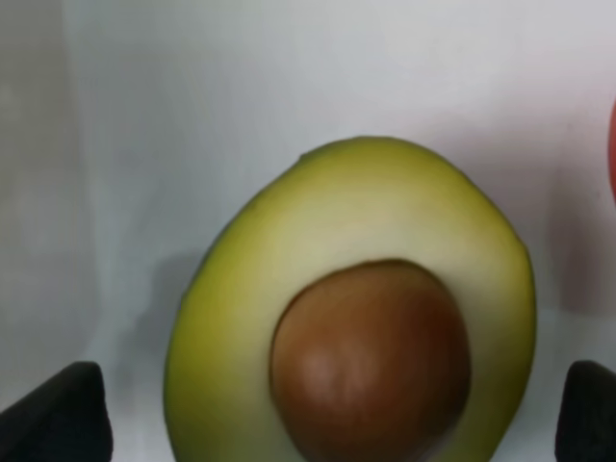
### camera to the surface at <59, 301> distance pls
About 13.8 cm

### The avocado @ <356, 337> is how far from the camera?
About 9.6 cm

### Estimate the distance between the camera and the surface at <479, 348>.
About 11.1 cm

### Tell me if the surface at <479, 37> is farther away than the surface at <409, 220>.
Yep

